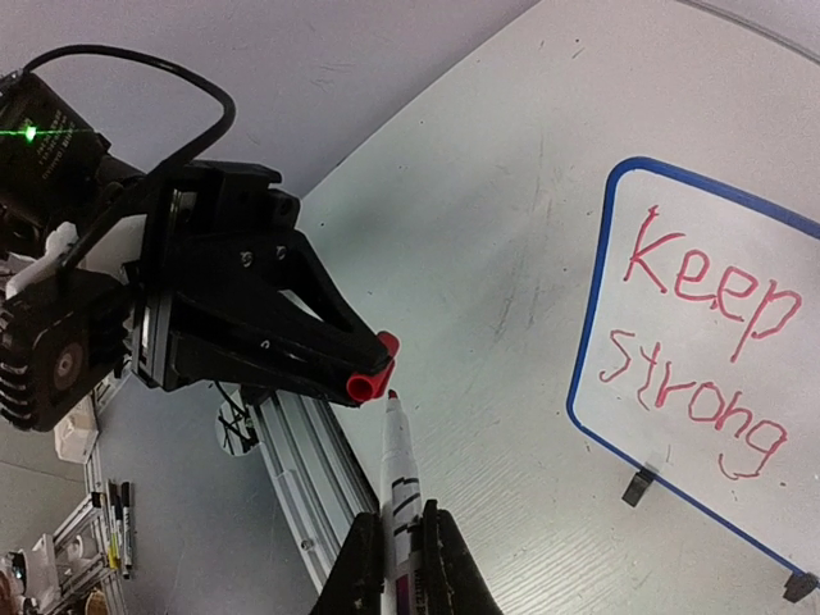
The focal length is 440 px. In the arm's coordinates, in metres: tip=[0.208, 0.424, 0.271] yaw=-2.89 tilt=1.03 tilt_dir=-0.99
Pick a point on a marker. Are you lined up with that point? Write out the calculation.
Marker: at (402, 506)
Spot straight below the gripper: (409, 533)
Gap right in the picture ≈ 0.000 m
Gap up in the picture ≈ 0.006 m
Picture right, in the arm's axes = (cos(yaw), sin(yaw)) = (cos(-2.89), sin(-2.89)) = (-0.969, -0.249)
Picture up, in the arm's axes = (-sin(yaw), cos(yaw)) = (0.249, -0.969)
Move = gap right × picture right + gap up × picture up = 0.000 × (-0.969, -0.249) + 0.006 × (0.249, -0.969) = (0.001, -0.006) m
Target = tip + move = (0.208, 0.424) + (0.001, -0.006) = (0.209, 0.418) m
Length of the move = √(0.001² + (-0.006)²) = 0.006 m
Lined up (within 0.02 m)? 0.006 < 0.02, so yes
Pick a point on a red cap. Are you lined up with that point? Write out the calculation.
Red cap: at (363, 387)
Spot straight below the gripper: (409, 533)
Gap right in the picture ≈ -0.035 m
Gap up in the picture ≈ 0.051 m
Picture right, in the arm's axes = (cos(yaw), sin(yaw)) = (cos(-2.89), sin(-2.89)) = (-0.969, -0.249)
Picture up, in the arm's axes = (-sin(yaw), cos(yaw)) = (0.249, -0.969)
Move = gap right × picture right + gap up × picture up = -0.035 × (-0.969, -0.249) + 0.051 × (0.249, -0.969) = (0.047, -0.041) m
Target = tip + move = (0.208, 0.424) + (0.047, -0.041) = (0.255, 0.383) m
Length of the move = √(0.047² + (-0.041)²) = 0.062 m
Lined up (within 0.02 m)? 0.062 ≥ 0.02, so no
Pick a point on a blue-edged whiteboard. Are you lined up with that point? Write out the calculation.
Blue-edged whiteboard: at (696, 383)
Spot straight below the gripper: (409, 533)
Gap right in the picture ≈ 0.099 m
Gap up in the picture ≈ 0.063 m
Picture right, in the arm's axes = (cos(yaw), sin(yaw)) = (cos(-2.89), sin(-2.89)) = (-0.969, -0.249)
Picture up, in the arm's axes = (-sin(yaw), cos(yaw)) = (0.249, -0.969)
Move = gap right × picture right + gap up × picture up = 0.099 × (-0.969, -0.249) + 0.063 × (0.249, -0.969) = (-0.080, -0.086) m
Target = tip + move = (0.208, 0.424) + (-0.080, -0.086) = (0.128, 0.338) m
Length of the move = √((-0.080)² + (-0.086)²) = 0.117 m
Lined up (within 0.02 m)? 0.117 ≥ 0.02, so no
